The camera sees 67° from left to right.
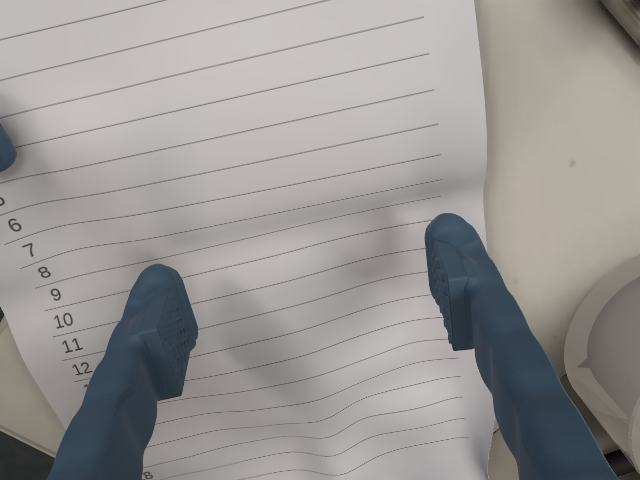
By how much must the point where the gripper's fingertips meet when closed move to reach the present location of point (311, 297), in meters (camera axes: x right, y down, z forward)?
(0.001, 0.010, 0.036)

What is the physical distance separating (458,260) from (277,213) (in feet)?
0.257

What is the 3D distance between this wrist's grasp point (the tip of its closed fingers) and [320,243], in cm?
3.5

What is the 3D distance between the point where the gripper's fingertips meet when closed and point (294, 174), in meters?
0.040

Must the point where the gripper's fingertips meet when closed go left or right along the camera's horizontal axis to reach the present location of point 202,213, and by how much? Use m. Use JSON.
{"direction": "left", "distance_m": 0.042}

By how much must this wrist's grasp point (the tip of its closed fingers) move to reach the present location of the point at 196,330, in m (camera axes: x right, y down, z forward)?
(-0.040, 0.018, 0.001)

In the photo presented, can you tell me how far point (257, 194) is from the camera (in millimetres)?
187

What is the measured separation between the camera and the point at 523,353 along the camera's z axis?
0.105 m

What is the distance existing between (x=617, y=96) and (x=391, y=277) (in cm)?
11.4

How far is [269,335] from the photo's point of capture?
8.42 inches

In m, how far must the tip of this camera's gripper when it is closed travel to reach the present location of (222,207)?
0.046

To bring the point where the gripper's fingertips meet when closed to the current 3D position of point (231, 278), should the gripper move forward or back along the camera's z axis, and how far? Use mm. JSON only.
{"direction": "forward", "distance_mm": 33}

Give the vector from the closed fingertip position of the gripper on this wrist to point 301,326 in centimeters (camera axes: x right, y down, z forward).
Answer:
(-0.4, 2.3, 3.8)

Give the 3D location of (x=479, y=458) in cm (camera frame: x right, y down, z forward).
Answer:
(7.9, 10.9, 24.2)

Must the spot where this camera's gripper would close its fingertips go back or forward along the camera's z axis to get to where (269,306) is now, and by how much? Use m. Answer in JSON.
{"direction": "forward", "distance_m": 0.035}

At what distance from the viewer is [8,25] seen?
16.3 cm

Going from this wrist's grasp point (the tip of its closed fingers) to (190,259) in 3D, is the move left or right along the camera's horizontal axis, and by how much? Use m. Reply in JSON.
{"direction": "left", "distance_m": 0.051}

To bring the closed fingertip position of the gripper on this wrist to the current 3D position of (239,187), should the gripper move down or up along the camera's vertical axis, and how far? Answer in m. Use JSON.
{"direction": "up", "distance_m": 0.035}

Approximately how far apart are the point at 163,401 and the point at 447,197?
6.28 inches

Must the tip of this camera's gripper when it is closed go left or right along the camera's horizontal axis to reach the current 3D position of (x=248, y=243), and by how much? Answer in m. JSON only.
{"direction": "left", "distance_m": 0.026}
